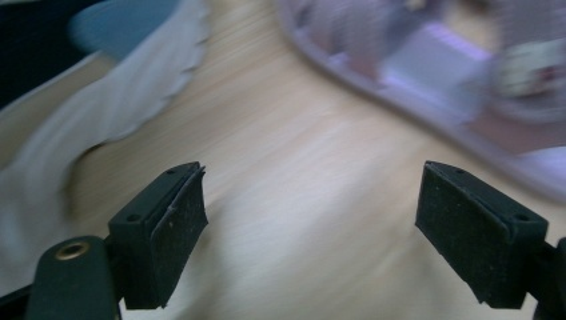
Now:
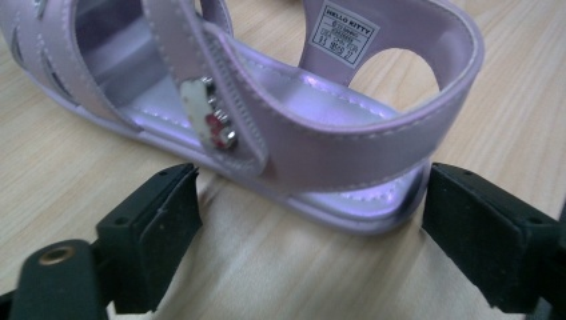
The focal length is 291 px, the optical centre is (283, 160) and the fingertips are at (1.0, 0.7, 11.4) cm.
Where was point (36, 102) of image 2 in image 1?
[279, 55]
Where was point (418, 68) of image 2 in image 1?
out of view
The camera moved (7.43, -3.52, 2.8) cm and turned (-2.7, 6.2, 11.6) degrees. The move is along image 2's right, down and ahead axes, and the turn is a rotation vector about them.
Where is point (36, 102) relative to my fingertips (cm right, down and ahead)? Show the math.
In image 1: (279, 55)
Lens distortion: small
Without the rotation = (279, 55) rotated by (2.7, -6.2, -11.6) degrees = (224, 44)
Disparity in x = 224 - 36 = 188 px
Pixels from centre = 224 - 283 = -59 px
Depth = (focal length * move right - pixels from centre * move ahead) / disparity = (291 * 7.43 - (-59) * 2.8) / 188 = (2162.13 - (-165.2)) / 188 = 2327.33 / 188 = 12.4 cm
Right of the camera ≈ -10.7 cm
Down from the camera ≈ -2.5 cm
Offset = (right, down, depth) - fingertips = (-10.7, -2.5, 12.4) - (1.0, 0.7, 11.4) = (-11.7, -3.2, 1.0) cm
Between the fingers? no
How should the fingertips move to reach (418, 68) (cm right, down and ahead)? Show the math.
In image 1: out of view, so can't triangulate
Depth by eye ≈ 14.0 cm
Right of the camera = (x - centre x) * depth / focal length = (418 - 283) * 14.0 / 291 = 6.5 cm
Down from the camera = (y - centre y) * depth / focal length = (68 - 160) * 14.0 / 291 = -4.4 cm
Offset = (right, down, depth) - fingertips = (6.5, -4.4, 14.0) - (1.0, 0.7, 11.4) = (5.5, -5.1, 2.6) cm
Between the fingers? no
